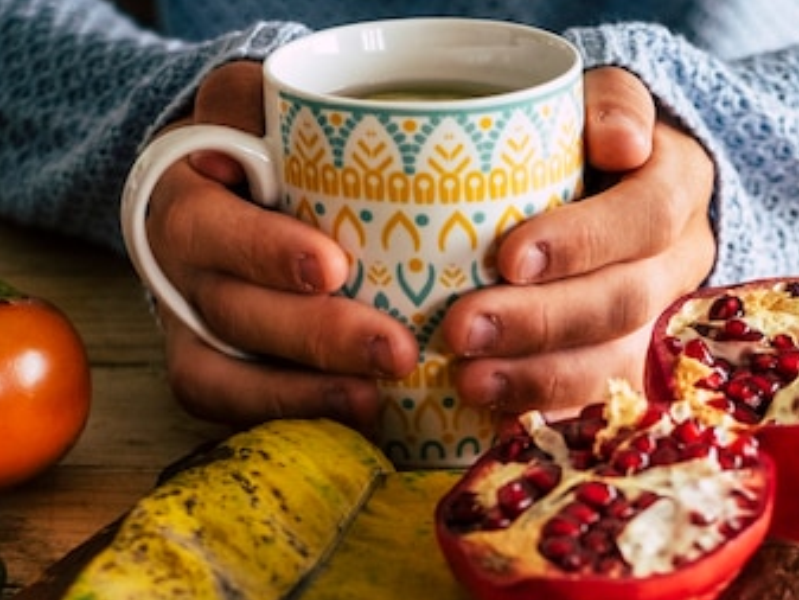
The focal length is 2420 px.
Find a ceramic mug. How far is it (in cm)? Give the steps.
Pixel: (401, 183)
Endpoints: (245, 354), (487, 22)
Span in the image = sqrt((487 - 245)^2 + (354 - 22)^2) = 411 px
Actual span ≈ 10.4 cm
Depth = focal length * actual span / span in the image = 2420 * 10.4 / 411 = 61.2 cm
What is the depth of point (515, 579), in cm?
54.0
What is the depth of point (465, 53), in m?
0.647
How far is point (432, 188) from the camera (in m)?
0.600
